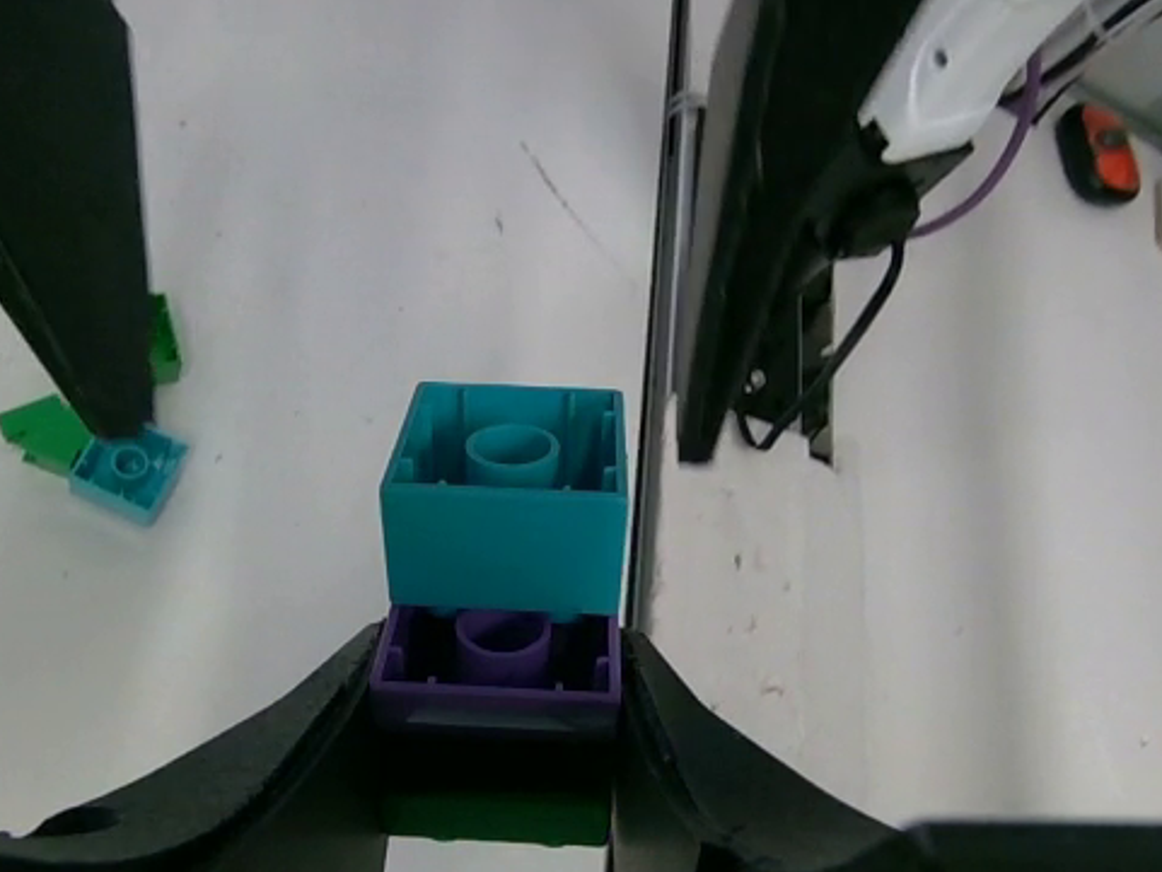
Q: If y increases upward from the bottom of the image, is the y of the purple brick located at x=428, y=665 minus the y of the blue lego located at x=508, y=477 negative or positive?
A: Negative.
Q: With a dark bar growing down from the image's top, would the blue lego located at x=508, y=477 stay uncovered longer than the purple brick located at x=428, y=665?
A: No.
